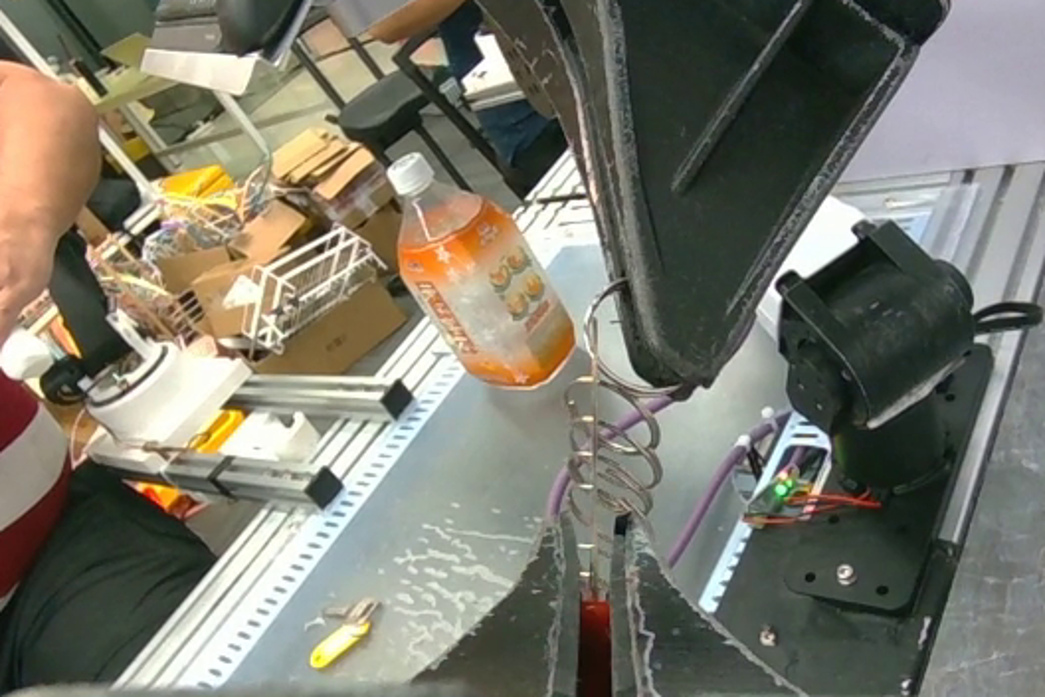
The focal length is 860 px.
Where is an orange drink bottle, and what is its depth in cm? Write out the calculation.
Pixel: (475, 280)
Edges: (397, 163), (548, 379)
Apparent size = sqrt((548 - 397)**2 + (379 - 163)**2) = 264 px
Actual size ~ 20.0 cm
Depth = focal length * actual size / apparent size = 860 * 20.0 / 264 = 65.2 cm
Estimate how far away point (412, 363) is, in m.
0.840
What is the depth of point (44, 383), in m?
0.890
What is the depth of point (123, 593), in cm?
77.1
